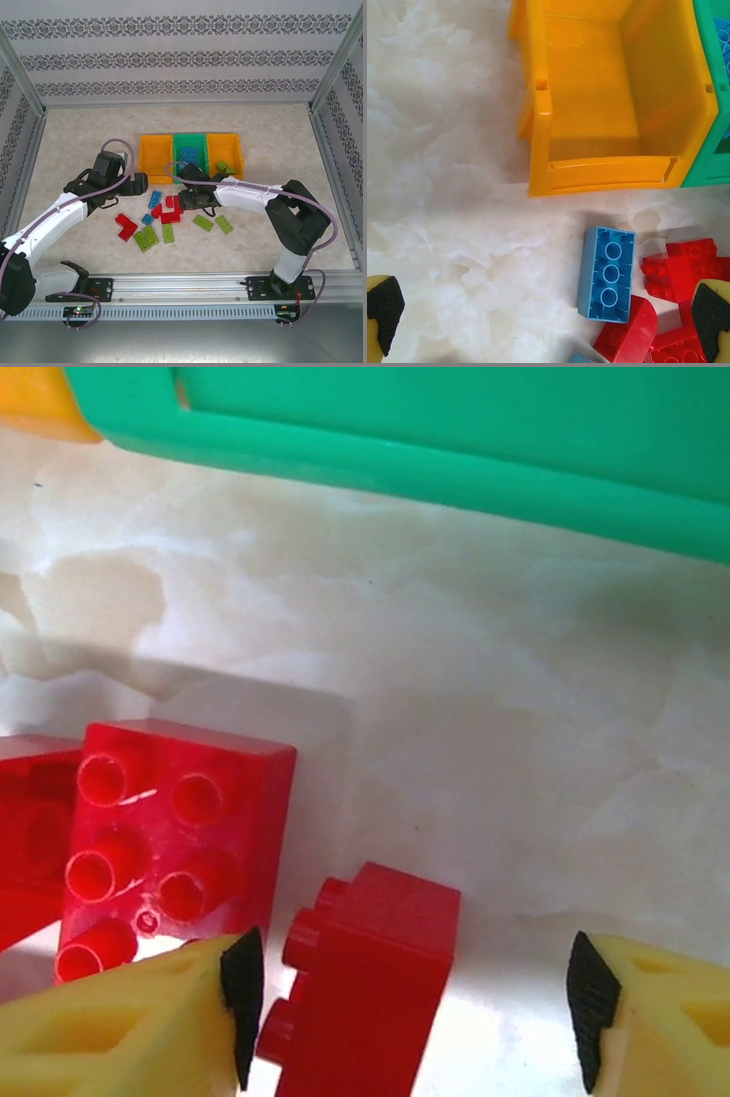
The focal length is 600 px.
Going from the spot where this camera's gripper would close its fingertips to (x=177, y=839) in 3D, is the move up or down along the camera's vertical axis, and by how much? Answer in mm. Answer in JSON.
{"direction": "up", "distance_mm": 19}

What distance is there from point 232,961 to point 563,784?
0.064 meters

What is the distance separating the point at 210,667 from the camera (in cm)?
11.9

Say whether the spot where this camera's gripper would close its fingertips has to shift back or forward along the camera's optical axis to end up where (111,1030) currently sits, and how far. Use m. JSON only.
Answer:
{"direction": "back", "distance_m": 0.018}

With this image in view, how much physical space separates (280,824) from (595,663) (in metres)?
0.065

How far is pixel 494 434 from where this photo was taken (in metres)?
0.071

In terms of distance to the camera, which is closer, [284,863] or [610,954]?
[610,954]

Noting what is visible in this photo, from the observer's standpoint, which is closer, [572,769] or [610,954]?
[610,954]

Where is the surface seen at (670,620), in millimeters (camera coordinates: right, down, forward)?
(54, -20, 103)

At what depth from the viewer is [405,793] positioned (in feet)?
0.372

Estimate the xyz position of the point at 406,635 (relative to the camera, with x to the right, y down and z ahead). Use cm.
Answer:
(0.8, -1.8, 11.2)

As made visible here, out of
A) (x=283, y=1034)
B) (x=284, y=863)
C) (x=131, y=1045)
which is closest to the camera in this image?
(x=131, y=1045)

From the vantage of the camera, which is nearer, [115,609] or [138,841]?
[138,841]

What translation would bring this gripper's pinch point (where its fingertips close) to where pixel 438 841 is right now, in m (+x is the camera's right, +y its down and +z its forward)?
(0.006, -0.015, 0.020)

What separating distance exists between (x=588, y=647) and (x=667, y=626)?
0.014 meters

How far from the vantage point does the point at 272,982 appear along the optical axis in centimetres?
12.1

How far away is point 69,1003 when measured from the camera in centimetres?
7.2

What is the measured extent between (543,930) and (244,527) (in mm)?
95

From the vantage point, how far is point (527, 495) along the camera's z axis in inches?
2.95

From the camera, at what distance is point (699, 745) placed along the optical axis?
4.05 inches

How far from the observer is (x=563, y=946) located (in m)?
0.110

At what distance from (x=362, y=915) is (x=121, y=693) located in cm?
6.8

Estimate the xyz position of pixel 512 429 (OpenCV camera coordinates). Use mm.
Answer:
(18, -36, 70)

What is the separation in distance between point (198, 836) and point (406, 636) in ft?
0.166

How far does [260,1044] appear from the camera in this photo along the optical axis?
0.090m

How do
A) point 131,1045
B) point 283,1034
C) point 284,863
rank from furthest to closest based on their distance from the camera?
point 284,863
point 283,1034
point 131,1045

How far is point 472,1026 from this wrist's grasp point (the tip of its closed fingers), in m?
0.032
